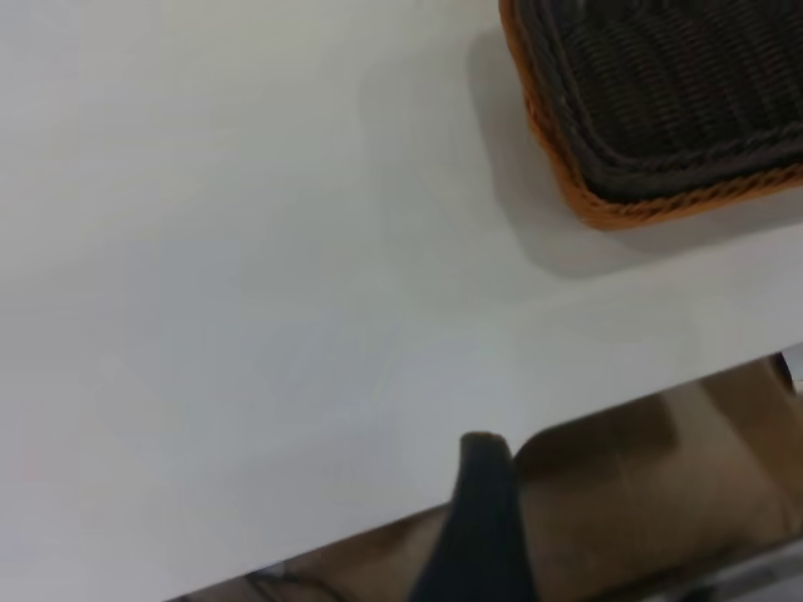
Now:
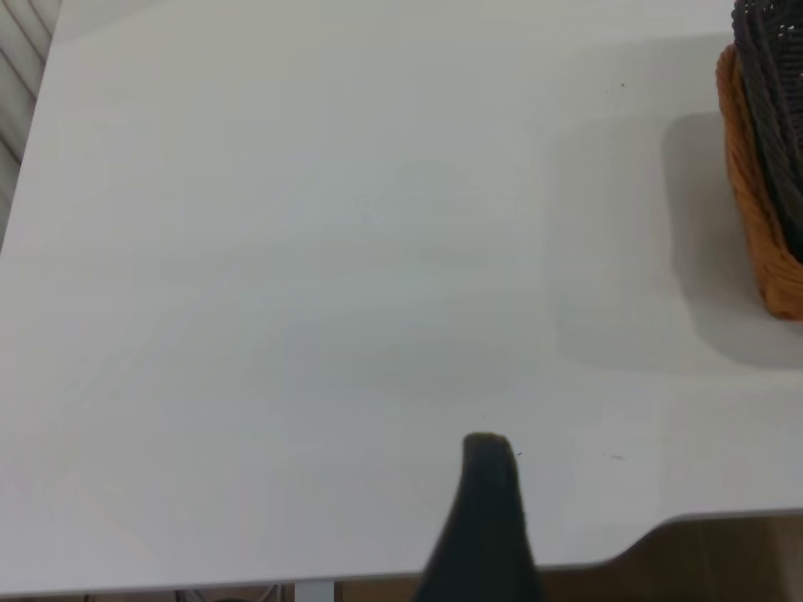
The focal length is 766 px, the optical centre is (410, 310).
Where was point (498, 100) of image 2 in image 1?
[297, 46]
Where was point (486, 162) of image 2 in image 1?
[299, 119]
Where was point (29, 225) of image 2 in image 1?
out of view
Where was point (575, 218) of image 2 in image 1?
[397, 163]
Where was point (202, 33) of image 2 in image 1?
out of view
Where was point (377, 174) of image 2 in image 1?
[192, 154]
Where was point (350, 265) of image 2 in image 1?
[190, 259]
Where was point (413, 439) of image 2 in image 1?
[293, 419]
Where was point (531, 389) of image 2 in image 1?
[390, 344]
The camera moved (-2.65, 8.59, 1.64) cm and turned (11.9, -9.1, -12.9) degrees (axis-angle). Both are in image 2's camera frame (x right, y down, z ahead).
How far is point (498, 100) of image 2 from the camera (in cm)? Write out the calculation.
Same point in image 1: (297, 46)
Lens distortion: small
Without the rotation = (297, 46) rotated by (-11.9, 9.1, 12.9) degrees = (462, 210)
Disparity in y = 210 - 100 = 110 px
Pixels from centre = 210 - 310 = -100 px
Depth = (focal length · move down - pixels from centre · move ahead) / disparity = (766 · 8.59 - (-100) · 1.64) / 110 = (6579.94 - (-164)) / 110 = 6743.94 / 110 = 61.3 cm
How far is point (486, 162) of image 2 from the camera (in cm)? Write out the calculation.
Same point in image 1: (299, 119)
Lens distortion: small
Without the rotation = (299, 119) rotated by (-11.9, 9.1, 12.9) degrees = (448, 276)
Disparity in y = 276 - 162 = 114 px
Pixels from centre = 276 - 310 = -34 px
Depth = (focal length · move down - pixels from centre · move ahead) / disparity = (766 · 8.59 - (-34) · 1.64) / 114 = (6579.94 - (-55.76)) / 114 = 6635.7 / 114 = 58.2 cm
